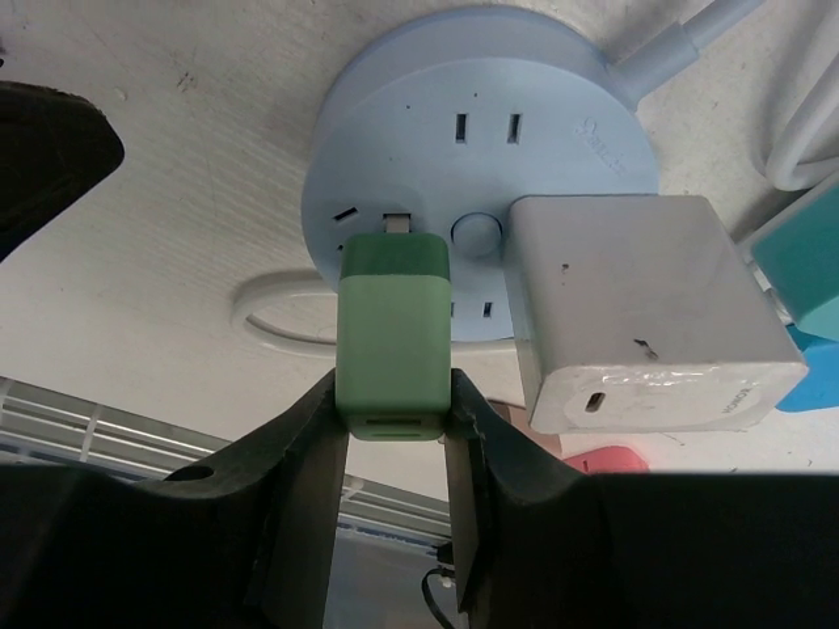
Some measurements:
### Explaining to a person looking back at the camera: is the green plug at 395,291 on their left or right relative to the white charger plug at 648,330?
right

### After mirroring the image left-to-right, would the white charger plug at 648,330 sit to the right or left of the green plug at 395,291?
left

